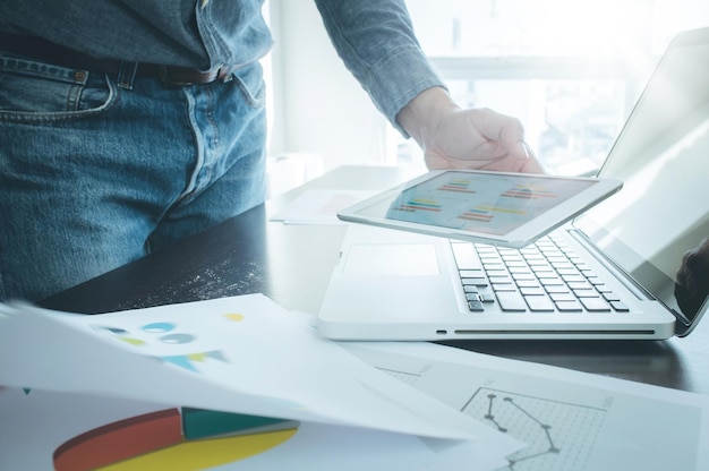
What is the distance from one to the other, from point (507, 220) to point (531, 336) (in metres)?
0.11

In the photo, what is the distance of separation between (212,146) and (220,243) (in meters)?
0.15

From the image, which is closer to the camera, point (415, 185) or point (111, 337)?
point (111, 337)

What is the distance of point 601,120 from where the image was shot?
286 cm

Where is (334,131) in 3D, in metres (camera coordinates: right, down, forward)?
(-0.10, -0.52, 3.09)

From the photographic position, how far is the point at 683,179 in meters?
0.53

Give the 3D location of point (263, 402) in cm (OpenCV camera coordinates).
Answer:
(-4, 7, 26)

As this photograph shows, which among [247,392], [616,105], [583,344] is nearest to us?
[247,392]

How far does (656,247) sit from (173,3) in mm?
545

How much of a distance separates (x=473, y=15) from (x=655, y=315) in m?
2.65

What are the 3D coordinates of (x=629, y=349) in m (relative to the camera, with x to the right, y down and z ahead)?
(0.19, 0.08, 0.42)

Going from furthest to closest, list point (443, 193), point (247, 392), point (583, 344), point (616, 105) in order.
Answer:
point (616, 105) → point (443, 193) → point (583, 344) → point (247, 392)

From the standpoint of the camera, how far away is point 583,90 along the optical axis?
9.31ft

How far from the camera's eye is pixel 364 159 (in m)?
3.09

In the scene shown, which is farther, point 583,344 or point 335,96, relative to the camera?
point 335,96

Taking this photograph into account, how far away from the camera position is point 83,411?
337mm

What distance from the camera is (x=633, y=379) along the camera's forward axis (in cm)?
38

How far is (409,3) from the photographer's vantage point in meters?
2.85

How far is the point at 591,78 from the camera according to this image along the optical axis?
2.79 metres

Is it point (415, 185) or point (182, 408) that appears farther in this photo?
point (415, 185)

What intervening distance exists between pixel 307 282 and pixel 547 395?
0.91ft

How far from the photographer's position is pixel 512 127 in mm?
729

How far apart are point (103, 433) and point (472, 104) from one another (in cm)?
286
